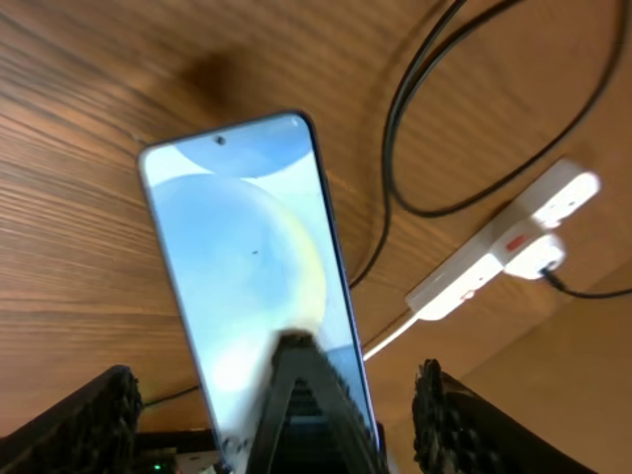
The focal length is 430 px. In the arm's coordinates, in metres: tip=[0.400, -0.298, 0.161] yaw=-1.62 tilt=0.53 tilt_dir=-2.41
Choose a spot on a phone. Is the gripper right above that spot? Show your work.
Phone: at (233, 179)
Going straight down, the gripper lands at: (147, 65)
Error right in the picture: about 0.018 m
Error up in the picture: about -0.019 m
Picture right, in the arm's axes = (cos(yaw), sin(yaw)) = (cos(-1.62), sin(-1.62)) = (-0.049, -0.999)
Picture up, in the arm's axes = (-sin(yaw), cos(yaw)) = (0.999, -0.049)
Move = error right * picture right + error up * picture up = 0.018 * (-0.049, -0.999) + (-0.019) * (0.999, -0.049) = (-0.020, -0.017) m
Goal = tip + move = (0.400, -0.298) + (-0.020, -0.017) = (0.380, -0.315) m
Distance to move = sqrt((-0.020)^2 + (-0.017)^2) = 0.026 m
Lined up (within 0.02 m)? 0.026 >= 0.02, so no
